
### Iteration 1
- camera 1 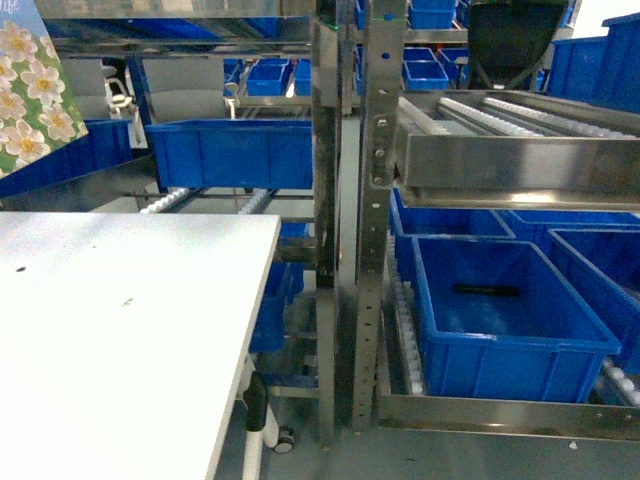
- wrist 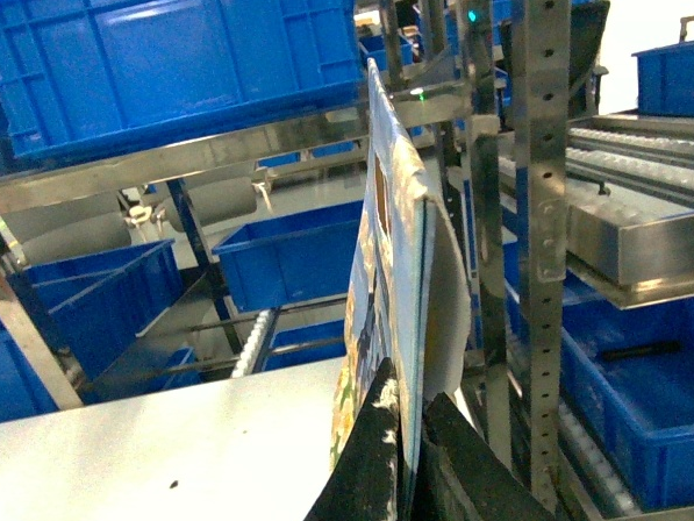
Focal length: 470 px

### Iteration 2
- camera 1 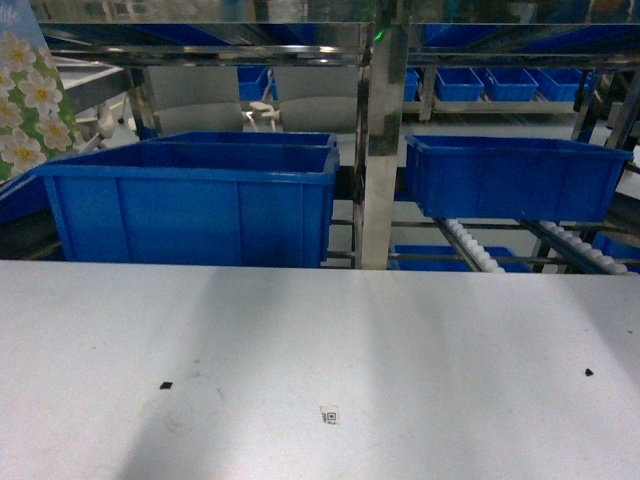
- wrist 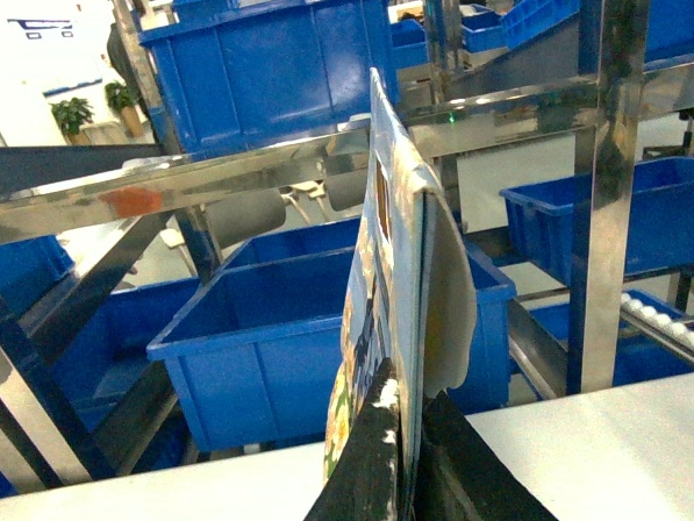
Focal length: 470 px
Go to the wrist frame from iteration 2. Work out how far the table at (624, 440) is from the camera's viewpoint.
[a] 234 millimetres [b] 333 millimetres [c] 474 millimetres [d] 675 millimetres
c
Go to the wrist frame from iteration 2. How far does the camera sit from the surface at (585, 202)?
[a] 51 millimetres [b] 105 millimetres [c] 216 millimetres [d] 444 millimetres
d
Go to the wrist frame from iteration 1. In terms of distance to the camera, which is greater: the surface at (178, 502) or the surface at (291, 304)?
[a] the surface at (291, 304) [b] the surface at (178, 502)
a
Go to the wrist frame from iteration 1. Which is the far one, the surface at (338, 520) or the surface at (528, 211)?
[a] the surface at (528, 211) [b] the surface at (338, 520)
a
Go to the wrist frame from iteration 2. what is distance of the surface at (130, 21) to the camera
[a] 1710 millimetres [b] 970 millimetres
b
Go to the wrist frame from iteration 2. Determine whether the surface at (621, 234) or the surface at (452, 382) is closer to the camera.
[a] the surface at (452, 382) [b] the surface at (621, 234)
a
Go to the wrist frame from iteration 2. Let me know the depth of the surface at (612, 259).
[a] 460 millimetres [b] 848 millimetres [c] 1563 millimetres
a
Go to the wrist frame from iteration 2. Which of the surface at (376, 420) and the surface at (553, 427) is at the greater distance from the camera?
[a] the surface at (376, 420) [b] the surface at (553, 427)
b
